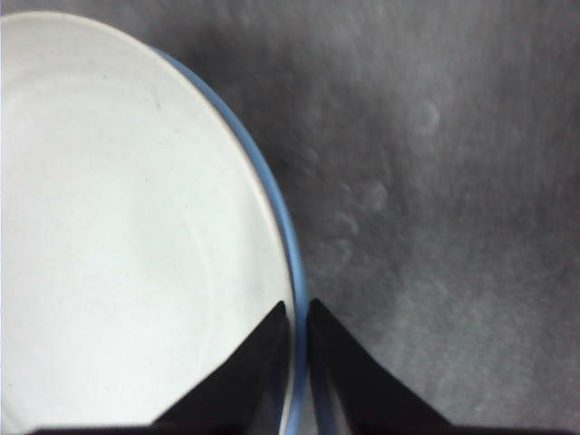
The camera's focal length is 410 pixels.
Between the spot at 1,224 and the spot at 256,404, the nearer to the camera turns out to be the spot at 256,404.
Measured from the camera, the spot at 523,83 is one hundred eighty-one millimetres away.
The z-distance from the camera to the white plate at 119,236 is one hundred fifty-nine millimetres.
Looking through the camera, the spot at 92,120 is about one hundred fifty-four millimetres away.
Along the camera's viewing axis, the spot at 397,273 is one hundred eighty-six millimetres out.
